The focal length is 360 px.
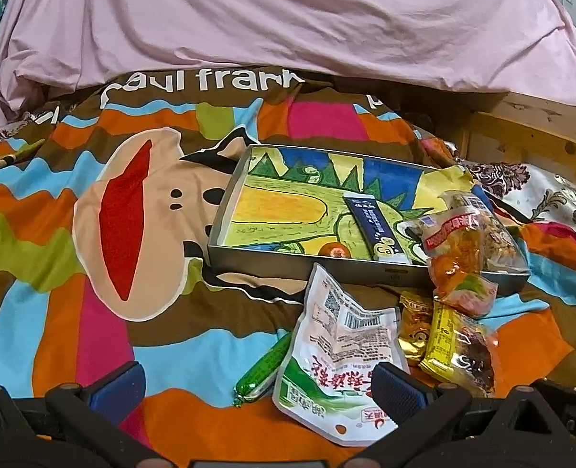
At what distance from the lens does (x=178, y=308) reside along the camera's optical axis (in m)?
0.269

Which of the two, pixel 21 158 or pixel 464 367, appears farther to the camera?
pixel 21 158

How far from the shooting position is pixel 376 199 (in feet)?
1.588

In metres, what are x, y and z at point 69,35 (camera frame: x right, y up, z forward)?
(-0.491, 0.490, 0.619)

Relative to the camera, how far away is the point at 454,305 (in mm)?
273

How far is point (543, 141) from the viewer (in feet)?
1.771

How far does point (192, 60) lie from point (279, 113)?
0.770 feet

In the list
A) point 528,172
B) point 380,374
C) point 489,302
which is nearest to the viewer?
point 380,374

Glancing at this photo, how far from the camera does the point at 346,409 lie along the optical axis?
0.194m

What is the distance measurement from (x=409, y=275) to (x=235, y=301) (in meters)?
0.166

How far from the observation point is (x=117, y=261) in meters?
0.300

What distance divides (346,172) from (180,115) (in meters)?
0.270

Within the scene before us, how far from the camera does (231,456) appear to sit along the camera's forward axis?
14.8cm

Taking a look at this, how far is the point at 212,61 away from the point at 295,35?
0.179 meters

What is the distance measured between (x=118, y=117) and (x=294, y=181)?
293 millimetres

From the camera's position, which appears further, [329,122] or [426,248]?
[329,122]

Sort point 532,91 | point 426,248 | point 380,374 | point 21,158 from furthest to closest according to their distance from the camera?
1. point 532,91
2. point 21,158
3. point 426,248
4. point 380,374

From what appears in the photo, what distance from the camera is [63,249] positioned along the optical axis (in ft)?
0.914

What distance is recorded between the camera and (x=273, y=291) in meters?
0.304

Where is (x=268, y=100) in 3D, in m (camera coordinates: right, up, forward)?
(-0.030, 0.233, 0.585)

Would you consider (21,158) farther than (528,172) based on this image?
No

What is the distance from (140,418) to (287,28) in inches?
29.03

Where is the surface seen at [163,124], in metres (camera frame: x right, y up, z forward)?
(-0.183, 0.171, 0.496)
